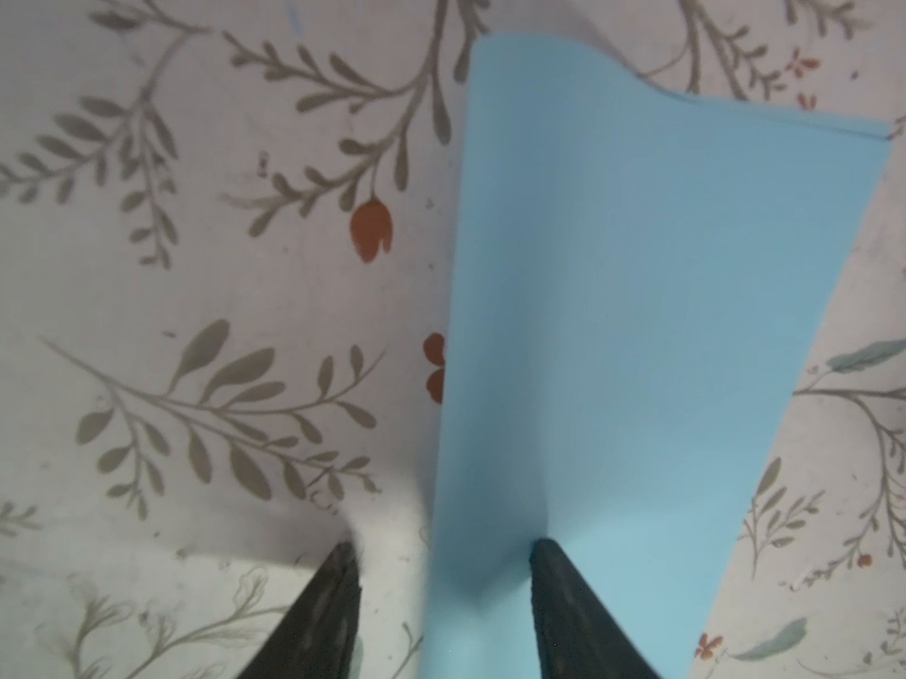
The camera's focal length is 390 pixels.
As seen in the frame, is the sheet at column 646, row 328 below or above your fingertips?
Above.
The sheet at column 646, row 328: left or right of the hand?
Right.
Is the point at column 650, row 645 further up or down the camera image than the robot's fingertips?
Down.
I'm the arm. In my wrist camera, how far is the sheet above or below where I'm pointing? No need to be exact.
5 cm up.
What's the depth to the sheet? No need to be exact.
9 cm.
